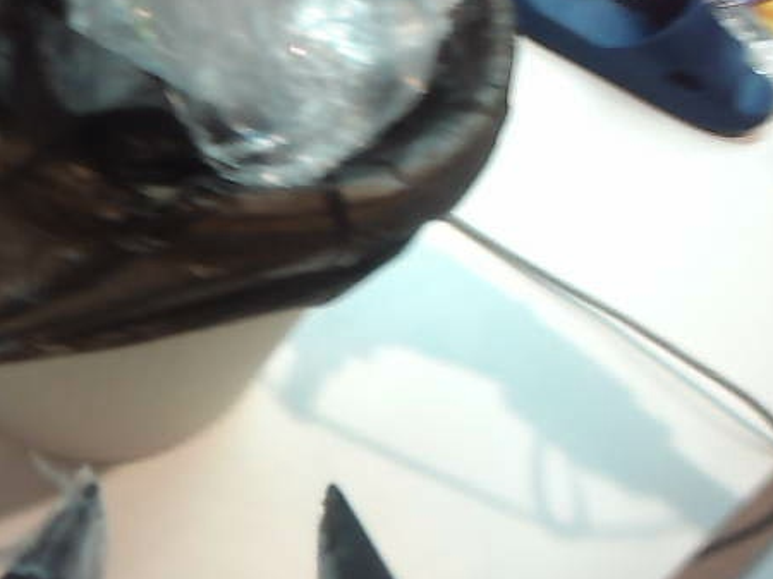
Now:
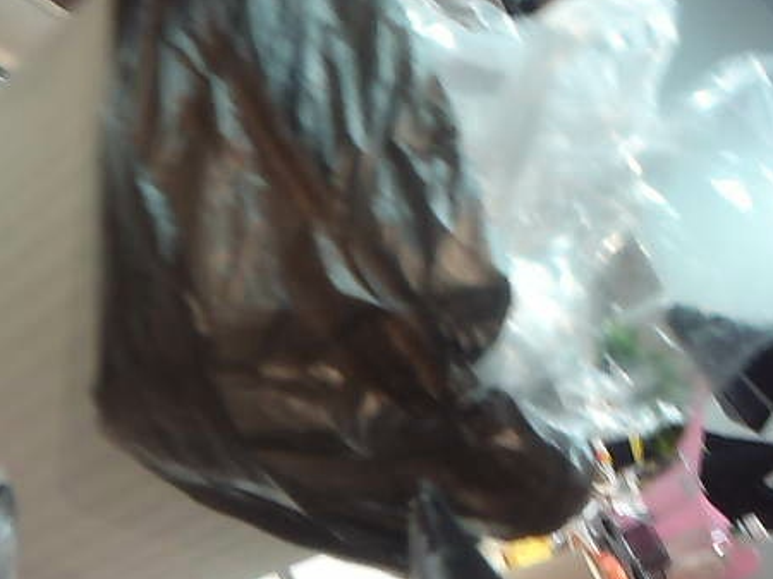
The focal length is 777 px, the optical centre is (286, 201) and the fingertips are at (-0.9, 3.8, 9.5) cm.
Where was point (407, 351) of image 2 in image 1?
[67, 199]
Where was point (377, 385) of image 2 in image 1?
[68, 236]
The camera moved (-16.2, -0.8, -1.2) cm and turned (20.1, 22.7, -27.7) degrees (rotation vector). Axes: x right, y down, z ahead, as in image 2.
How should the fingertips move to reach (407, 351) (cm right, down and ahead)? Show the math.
Same point in image 1: (67, 199)
Lens distortion: small
Without the rotation = (67, 199) rotated by (-20.1, -22.7, 27.7) degrees = (-378, 284)
Disparity in x = -378 - 407 = -785 px
Pixels from centre = -378 - 286 = -664 px
Depth = (focal length * move right - pixels from centre * move ahead) / disparity = (777 * (-16.2) - (-664) * (-1.2)) / (-785) = (-12587.4 - 796.8) / (-785) = -13384.2 / (-785) = 17.0 cm
Right of the camera = (x - centre x) * depth / focal length = (407 - 286) * 17.0 / 777 = 2.6 cm
Down from the camera = (y - centre y) * depth / focal length = (351 - 201) * 17.0 / 777 = 3.3 cm
From the fingertips = (right, down, depth) - fingertips = (2.6, 3.3, 17.0) - (-0.9, 3.8, 9.5) = (3.5, -0.5, 7.5) cm
Between the fingers? no
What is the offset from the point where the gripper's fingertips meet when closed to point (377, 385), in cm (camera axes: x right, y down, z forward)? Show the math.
Same point in image 1: (68, 236)
Lens distortion: small
Without the rotation = (68, 236) rotated by (-20.1, -22.7, 27.7) degrees = (-411, 327)
Disparity in x = -411 - 377 = -788 px
Pixels from centre = -411 - 286 = -697 px
Depth = (focal length * move right - pixels from centre * move ahead) / disparity = (777 * (-16.2) - (-697) * (-1.2)) / (-788) = (-12587.4 - 836.4) / (-788) = -13423.8 / (-788) = 17.0 cm
Right of the camera = (x - centre x) * depth / focal length = (377 - 286) * 17.0 / 777 = 2.0 cm
Down from the camera = (y - centre y) * depth / focal length = (385 - 201) * 17.0 / 777 = 4.0 cm
From the fingertips = (right, down, depth) - fingertips = (2.0, 4.0, 17.0) - (-0.9, 3.8, 9.5) = (2.9, 0.2, 7.5) cm
Between the fingers? no
